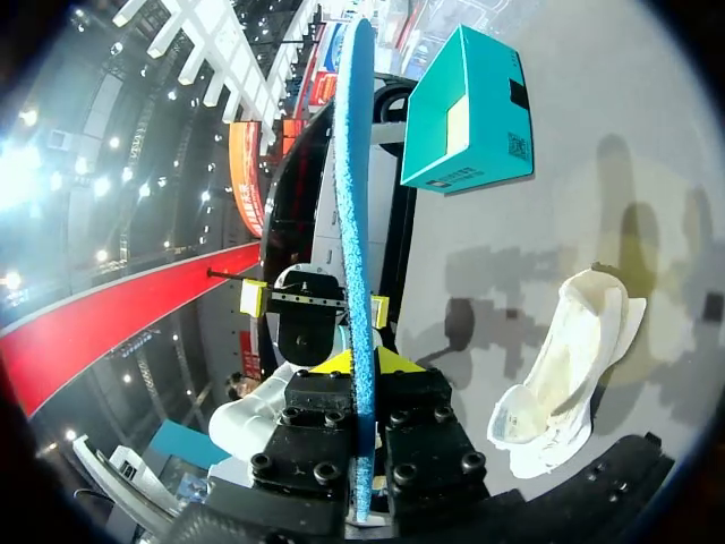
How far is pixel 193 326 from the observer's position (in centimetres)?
482.2

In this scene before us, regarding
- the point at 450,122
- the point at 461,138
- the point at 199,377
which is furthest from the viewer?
the point at 199,377

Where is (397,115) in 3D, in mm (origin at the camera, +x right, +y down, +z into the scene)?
(351, -1756, 2500)

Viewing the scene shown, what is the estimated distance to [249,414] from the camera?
388 millimetres

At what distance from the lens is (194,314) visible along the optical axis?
4867mm

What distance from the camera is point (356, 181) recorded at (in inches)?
2.65

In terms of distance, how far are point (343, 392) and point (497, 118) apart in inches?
16.12

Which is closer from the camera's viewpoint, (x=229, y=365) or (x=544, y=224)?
(x=544, y=224)

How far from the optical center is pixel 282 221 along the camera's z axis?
255.8 centimetres

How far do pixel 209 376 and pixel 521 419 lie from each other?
23.886ft

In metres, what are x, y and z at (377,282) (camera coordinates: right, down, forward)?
(0.115, 0.250, 2.785)

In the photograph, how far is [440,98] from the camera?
0.57m

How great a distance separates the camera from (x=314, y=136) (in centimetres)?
236.4

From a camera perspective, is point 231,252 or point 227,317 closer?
point 227,317

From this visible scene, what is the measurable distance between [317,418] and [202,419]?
8023 millimetres

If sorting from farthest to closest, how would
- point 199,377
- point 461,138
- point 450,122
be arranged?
point 199,377 → point 450,122 → point 461,138

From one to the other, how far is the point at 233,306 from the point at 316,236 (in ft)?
13.95

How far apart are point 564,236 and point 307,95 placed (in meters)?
7.26

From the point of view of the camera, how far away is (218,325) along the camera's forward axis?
5137 millimetres

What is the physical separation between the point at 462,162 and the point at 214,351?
268.60 inches

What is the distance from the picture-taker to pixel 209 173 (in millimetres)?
4852

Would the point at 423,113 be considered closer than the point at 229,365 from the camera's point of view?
Yes

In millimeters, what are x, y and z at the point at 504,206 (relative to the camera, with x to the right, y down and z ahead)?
(264, -105, 402)
